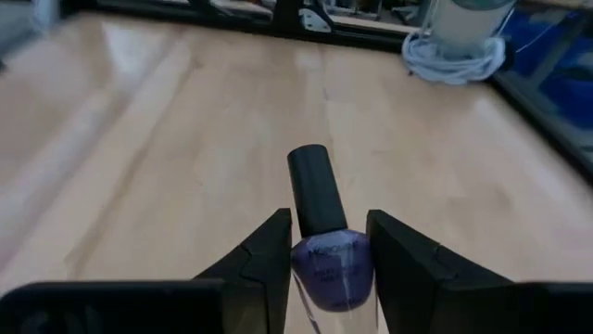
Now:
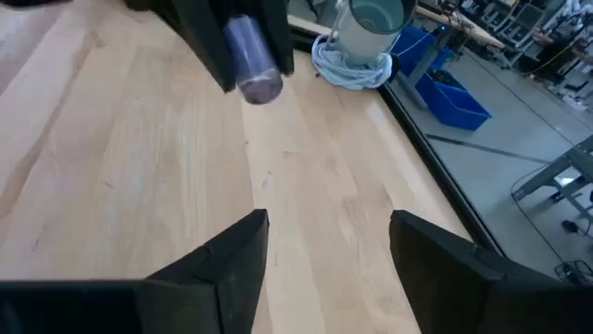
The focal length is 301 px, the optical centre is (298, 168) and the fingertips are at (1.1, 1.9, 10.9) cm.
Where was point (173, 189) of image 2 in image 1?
[257, 187]
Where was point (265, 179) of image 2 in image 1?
[352, 177]
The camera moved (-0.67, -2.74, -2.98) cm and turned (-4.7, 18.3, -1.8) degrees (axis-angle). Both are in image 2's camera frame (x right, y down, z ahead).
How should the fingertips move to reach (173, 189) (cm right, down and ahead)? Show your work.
Same point in image 1: (257, 187)
Lens distortion: small
With the camera's turn undone = (257, 187) rotated by (4.7, -18.3, 1.8) degrees = (151, 160)
Disparity in y = 160 - 189 = -29 px
Pixels from centre = 160 - 168 = -8 px
Depth = (focal length * move down - pixels from centre * move ahead) / disparity = (301 * (-2.74) - (-8) * (-2.98)) / (-29) = (-824.74 - 23.84) / (-29) = -848.58 / (-29) = 29.3 cm
Right of the camera = (x - centre x) * depth / focal length = (173 - 298) * 29.3 / 301 = -12.2 cm
Down from the camera = (y - centre y) * depth / focal length = (189 - 168) * 29.3 / 301 = 2.0 cm
Offset = (right, down, depth) - fingertips = (-12.2, 2.0, 29.3) - (1.1, 1.9, 10.9) = (-13.3, 0.1, 18.4) cm
Between the fingers? no
